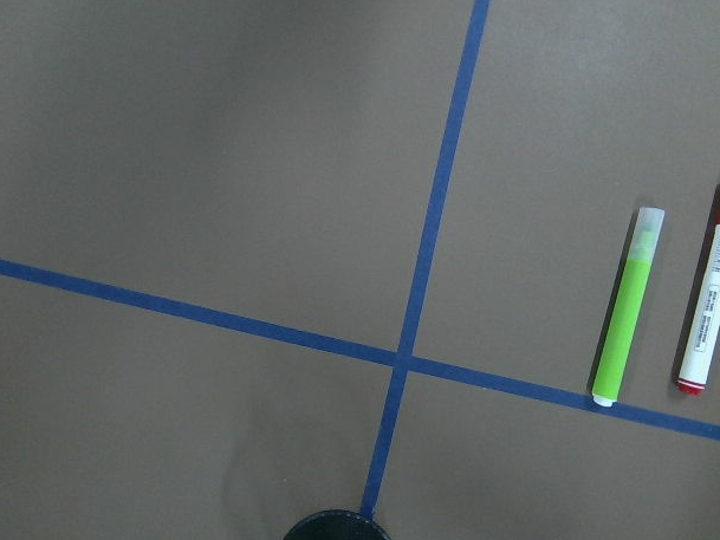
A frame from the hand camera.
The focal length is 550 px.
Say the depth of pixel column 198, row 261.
I'd say 36.4 centimeters.
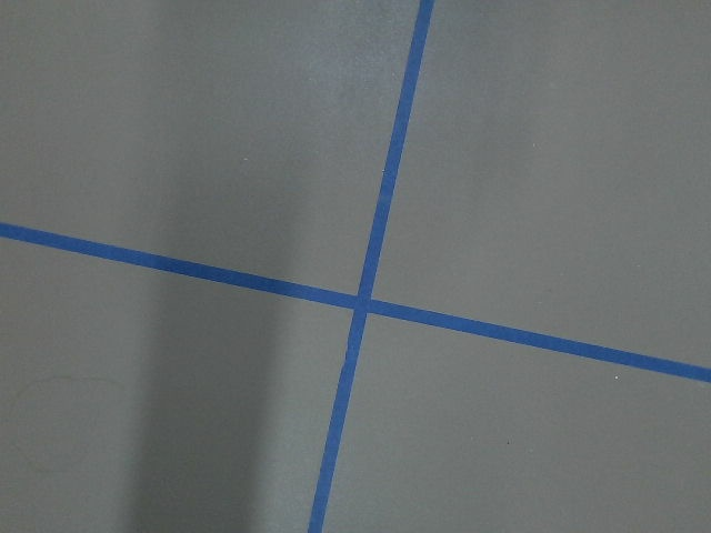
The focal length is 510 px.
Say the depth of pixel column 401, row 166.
I'd say 37.6 centimeters.
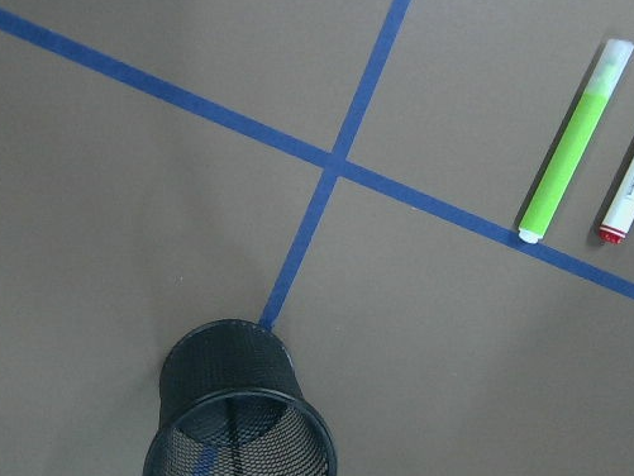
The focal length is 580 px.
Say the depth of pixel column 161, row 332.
I'd say 34.7 centimeters.
